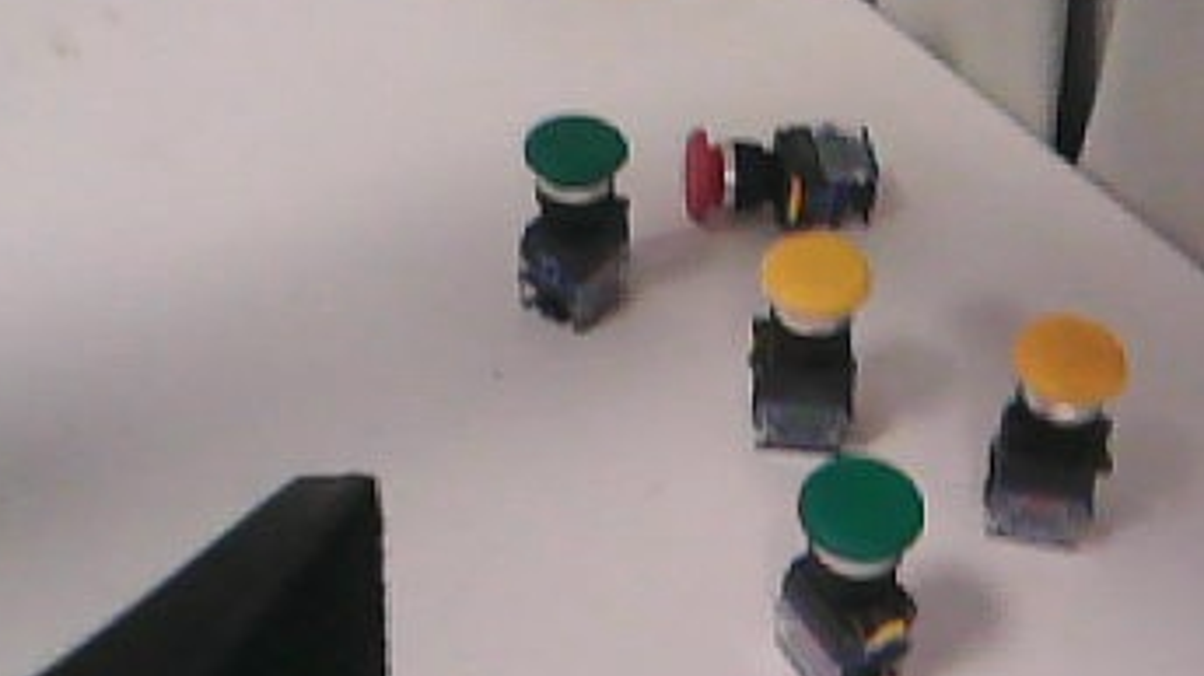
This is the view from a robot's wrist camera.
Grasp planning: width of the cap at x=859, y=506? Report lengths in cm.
3.7
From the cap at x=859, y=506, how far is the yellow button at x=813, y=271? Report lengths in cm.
9.9
